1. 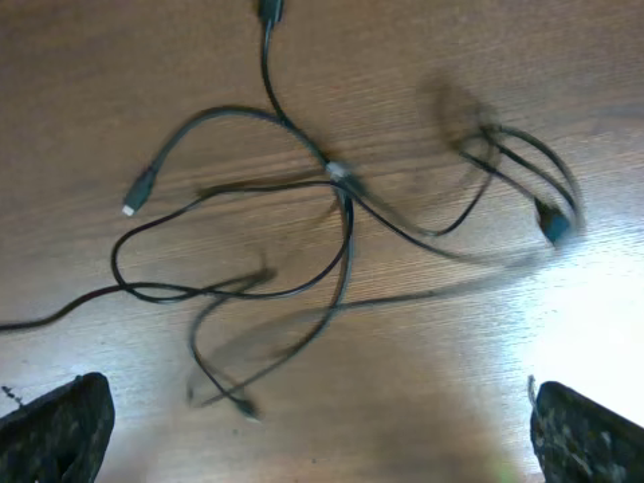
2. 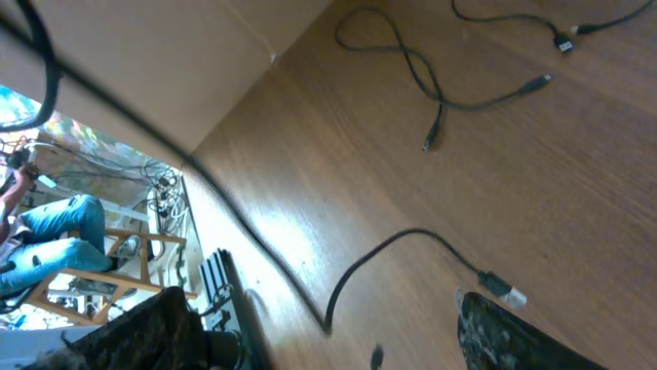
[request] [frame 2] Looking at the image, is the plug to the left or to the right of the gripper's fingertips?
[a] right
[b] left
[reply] [a] right
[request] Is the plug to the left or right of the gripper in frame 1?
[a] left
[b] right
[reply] [a] left
